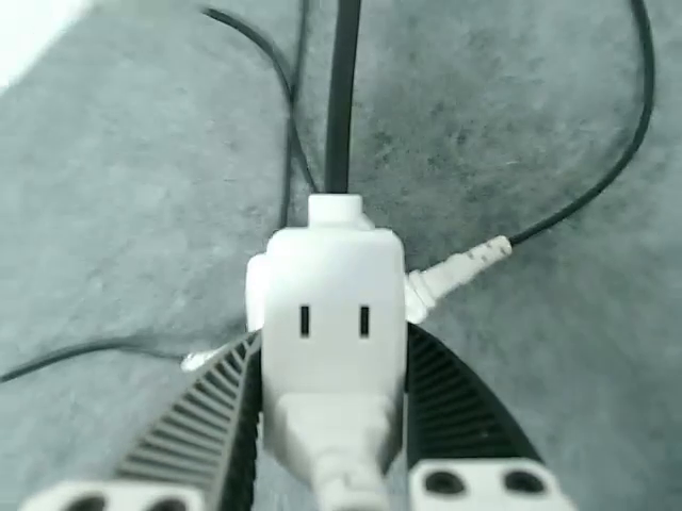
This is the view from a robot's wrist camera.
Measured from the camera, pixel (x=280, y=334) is 4.1 in away.
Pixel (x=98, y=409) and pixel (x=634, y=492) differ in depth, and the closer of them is pixel (x=634, y=492).
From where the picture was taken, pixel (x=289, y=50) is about 10.4 in away.
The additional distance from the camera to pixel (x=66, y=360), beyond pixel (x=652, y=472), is 3.4 in.
